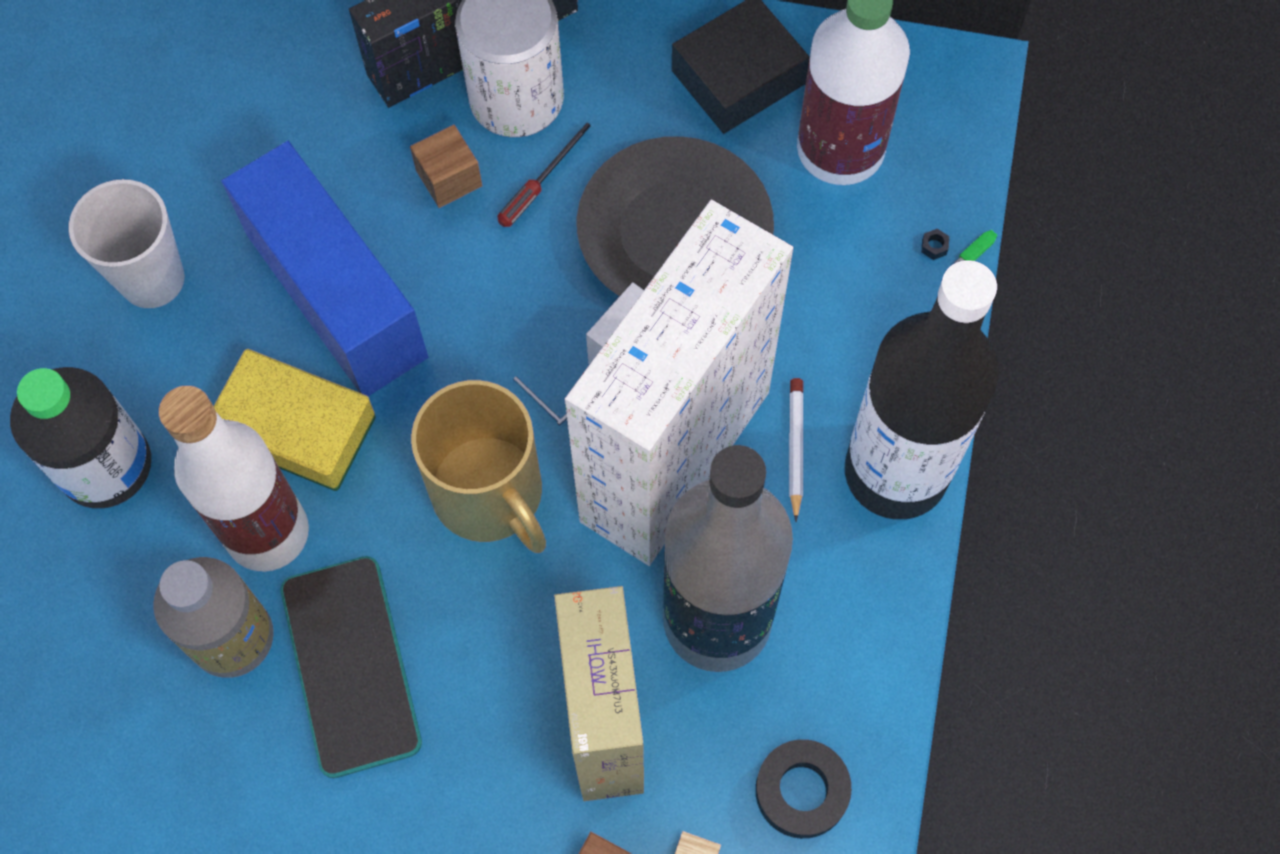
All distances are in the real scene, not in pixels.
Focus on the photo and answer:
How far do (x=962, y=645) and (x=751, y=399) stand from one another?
29.96 inches

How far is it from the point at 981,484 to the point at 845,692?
807mm

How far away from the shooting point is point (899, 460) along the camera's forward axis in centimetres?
112.0

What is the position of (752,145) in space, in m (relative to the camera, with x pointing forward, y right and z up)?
(1.336, 0.087, 0.219)

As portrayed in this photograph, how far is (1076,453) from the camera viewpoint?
76.86 inches

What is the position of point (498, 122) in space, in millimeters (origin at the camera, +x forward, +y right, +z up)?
(1319, -108, 233)

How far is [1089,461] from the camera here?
194.9 cm

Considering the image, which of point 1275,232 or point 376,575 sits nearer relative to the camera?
point 376,575

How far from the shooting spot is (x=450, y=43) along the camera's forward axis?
1322mm

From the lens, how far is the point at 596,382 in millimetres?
1011

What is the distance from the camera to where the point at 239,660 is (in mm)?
1156

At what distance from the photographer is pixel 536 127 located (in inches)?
52.35

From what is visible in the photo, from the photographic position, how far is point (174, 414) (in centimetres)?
100.7

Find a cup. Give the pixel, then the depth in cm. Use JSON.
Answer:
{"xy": [126, 234], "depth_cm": 127.5}

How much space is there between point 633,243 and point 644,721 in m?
0.363

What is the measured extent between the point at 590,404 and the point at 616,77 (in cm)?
44.0

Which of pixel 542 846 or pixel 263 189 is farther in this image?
pixel 263 189

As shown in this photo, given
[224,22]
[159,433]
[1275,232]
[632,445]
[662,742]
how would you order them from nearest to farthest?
[632,445] → [662,742] → [159,433] → [224,22] → [1275,232]

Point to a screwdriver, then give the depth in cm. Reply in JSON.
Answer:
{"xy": [533, 186], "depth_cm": 130.9}
